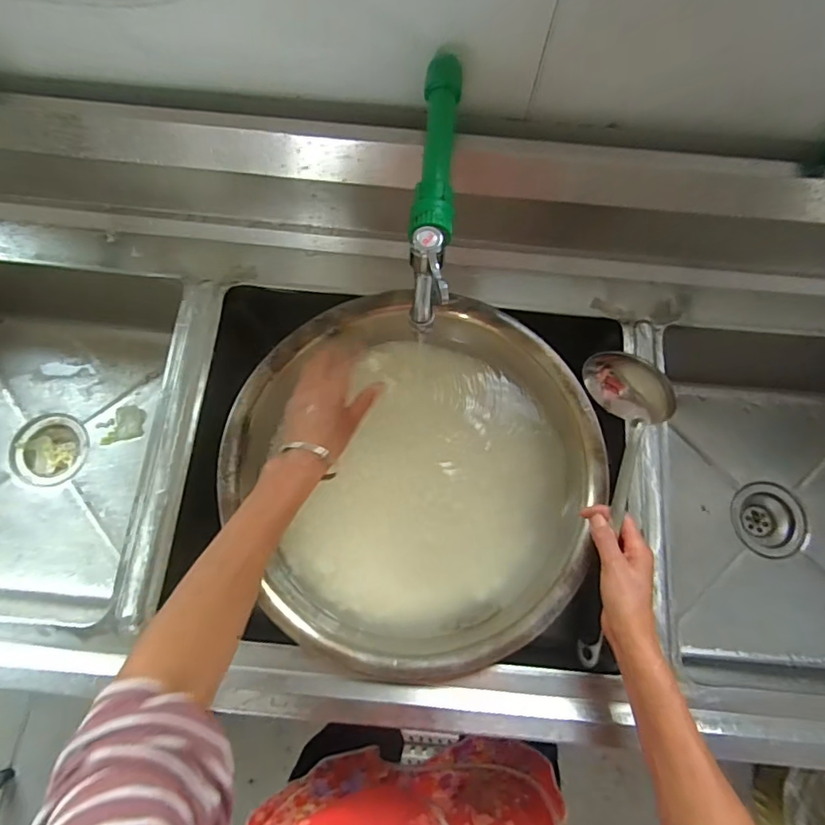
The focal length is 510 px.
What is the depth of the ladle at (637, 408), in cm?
51.7
